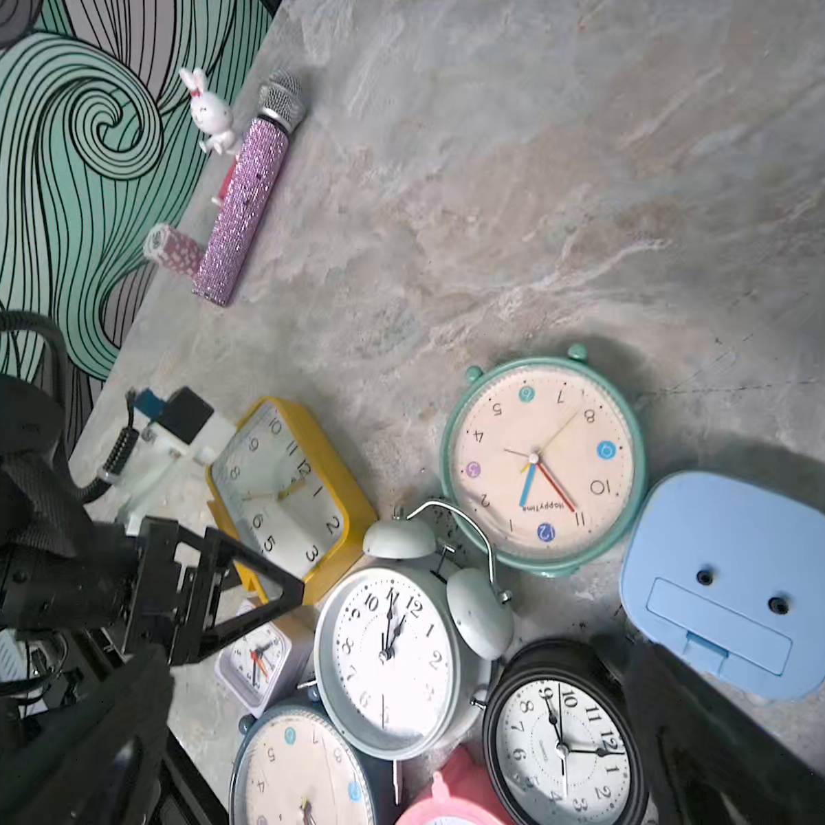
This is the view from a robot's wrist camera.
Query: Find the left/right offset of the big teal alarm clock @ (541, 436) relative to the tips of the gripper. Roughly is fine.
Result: 9 centimeters right
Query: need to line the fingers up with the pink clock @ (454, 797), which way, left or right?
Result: right
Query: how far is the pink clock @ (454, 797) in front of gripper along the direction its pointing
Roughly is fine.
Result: about 8 centimeters
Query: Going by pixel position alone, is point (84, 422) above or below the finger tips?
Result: above
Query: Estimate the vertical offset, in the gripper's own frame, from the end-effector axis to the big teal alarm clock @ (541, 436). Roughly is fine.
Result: 6 centimeters down
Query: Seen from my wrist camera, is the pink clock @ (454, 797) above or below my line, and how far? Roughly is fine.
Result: 21 centimeters down
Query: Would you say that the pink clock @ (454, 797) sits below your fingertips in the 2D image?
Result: yes
